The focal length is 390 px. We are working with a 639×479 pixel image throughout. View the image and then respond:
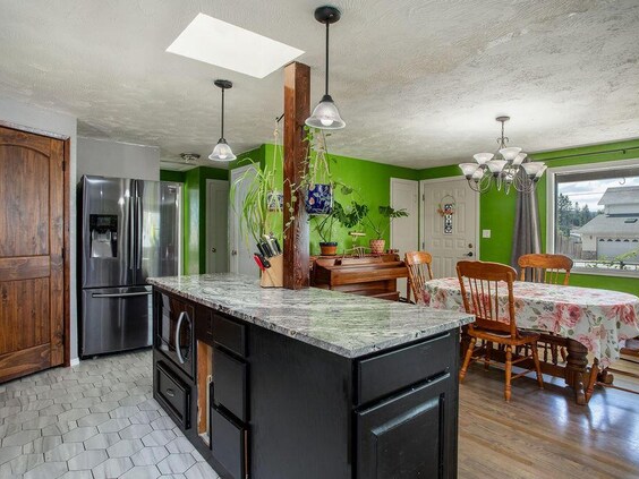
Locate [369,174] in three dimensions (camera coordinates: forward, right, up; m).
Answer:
(5.63, 0.73, 0.93)

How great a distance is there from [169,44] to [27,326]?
8.62 ft

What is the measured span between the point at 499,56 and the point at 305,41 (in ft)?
3.70

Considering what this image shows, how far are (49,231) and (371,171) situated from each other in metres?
3.91

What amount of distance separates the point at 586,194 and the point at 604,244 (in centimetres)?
62

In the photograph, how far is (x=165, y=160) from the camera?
5595mm

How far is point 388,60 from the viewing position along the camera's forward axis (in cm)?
233

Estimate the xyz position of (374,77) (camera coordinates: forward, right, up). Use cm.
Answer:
(258, 36, 107)

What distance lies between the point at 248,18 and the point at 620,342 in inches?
118

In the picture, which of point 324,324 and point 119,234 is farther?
point 119,234

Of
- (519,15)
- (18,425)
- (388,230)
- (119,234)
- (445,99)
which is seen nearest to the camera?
(519,15)

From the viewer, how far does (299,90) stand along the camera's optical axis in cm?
234

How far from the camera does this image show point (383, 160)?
5.57m

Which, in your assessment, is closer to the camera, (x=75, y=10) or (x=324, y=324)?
(x=324, y=324)

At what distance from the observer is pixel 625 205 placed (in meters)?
4.37

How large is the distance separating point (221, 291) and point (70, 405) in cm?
160

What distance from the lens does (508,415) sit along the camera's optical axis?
2.55 meters

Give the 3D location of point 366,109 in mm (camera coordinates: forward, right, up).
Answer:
(3268, 394, 1088)

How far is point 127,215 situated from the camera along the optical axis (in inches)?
152

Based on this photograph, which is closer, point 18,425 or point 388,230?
point 18,425

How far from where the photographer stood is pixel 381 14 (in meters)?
1.82

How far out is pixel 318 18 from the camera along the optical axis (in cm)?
182

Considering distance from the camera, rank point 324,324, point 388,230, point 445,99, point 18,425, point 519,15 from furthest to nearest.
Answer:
point 388,230
point 445,99
point 18,425
point 519,15
point 324,324
